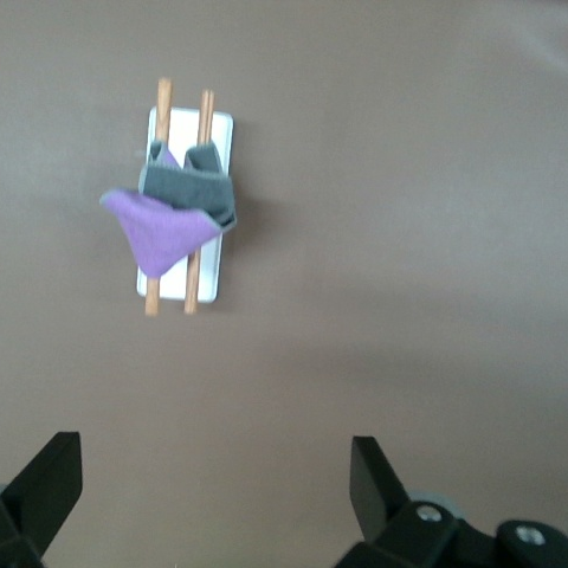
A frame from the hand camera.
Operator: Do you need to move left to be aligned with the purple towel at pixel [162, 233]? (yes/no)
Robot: yes
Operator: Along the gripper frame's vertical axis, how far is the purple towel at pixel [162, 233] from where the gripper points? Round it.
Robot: 0.09 m up
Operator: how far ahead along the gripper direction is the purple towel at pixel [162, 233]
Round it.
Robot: roughly 0.29 m
